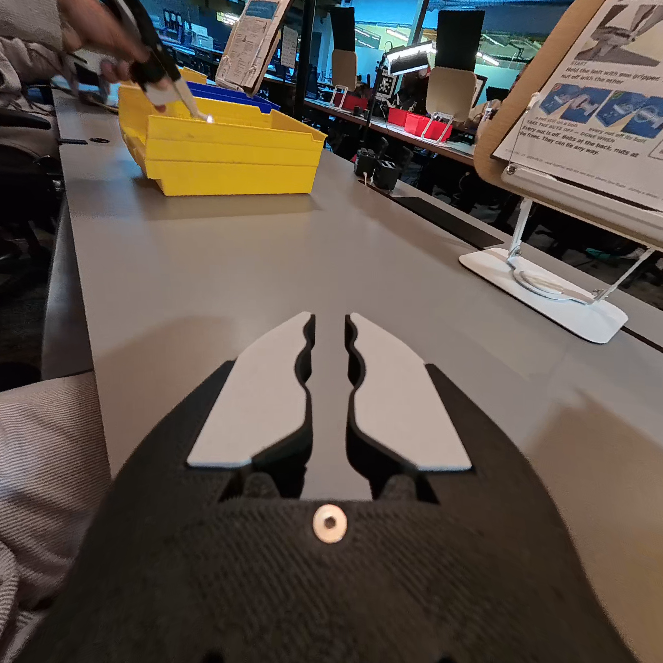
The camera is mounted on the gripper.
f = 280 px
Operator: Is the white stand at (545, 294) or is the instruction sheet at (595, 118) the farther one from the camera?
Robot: the white stand
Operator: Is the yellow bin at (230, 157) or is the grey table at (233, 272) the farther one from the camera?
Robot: the yellow bin
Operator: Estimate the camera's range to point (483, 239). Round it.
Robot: about 57 centimeters
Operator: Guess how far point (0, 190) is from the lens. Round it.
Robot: about 73 centimeters
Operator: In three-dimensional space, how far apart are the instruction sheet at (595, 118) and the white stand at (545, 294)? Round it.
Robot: about 21 centimeters
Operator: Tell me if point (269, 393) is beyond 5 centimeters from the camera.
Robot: yes
